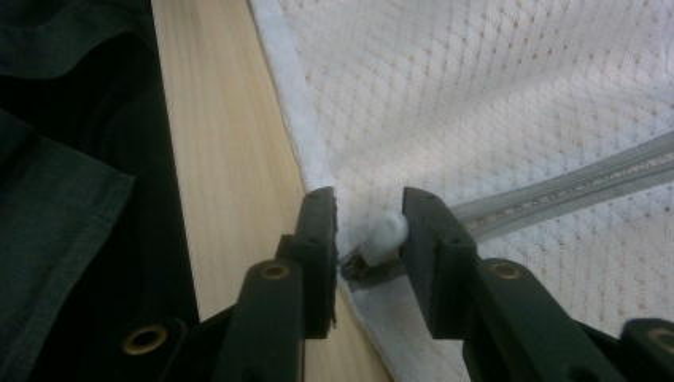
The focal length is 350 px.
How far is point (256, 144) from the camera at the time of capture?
13.4cm

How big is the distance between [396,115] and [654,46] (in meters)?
0.11

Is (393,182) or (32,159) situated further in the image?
(32,159)

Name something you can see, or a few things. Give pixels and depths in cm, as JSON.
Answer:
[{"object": "grey zipper", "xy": [573, 187], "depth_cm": 12.3}]

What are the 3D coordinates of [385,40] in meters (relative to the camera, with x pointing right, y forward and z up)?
(0.020, 0.139, 0.060)

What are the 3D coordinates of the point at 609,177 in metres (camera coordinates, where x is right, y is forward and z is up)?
(0.098, 0.123, 0.005)

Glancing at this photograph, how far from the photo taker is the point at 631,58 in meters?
0.14

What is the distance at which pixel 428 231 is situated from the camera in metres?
0.08

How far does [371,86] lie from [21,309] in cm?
18.4

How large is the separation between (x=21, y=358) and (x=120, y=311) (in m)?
0.04

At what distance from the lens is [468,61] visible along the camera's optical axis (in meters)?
0.14

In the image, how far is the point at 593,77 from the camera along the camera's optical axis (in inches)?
5.41

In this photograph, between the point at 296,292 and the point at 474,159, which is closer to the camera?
the point at 296,292

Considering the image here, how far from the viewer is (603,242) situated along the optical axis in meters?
0.12

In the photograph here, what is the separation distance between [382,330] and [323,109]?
8.3 cm

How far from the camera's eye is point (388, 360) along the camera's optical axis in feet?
0.37

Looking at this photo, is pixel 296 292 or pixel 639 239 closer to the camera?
pixel 296 292

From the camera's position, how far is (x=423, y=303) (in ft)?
0.25
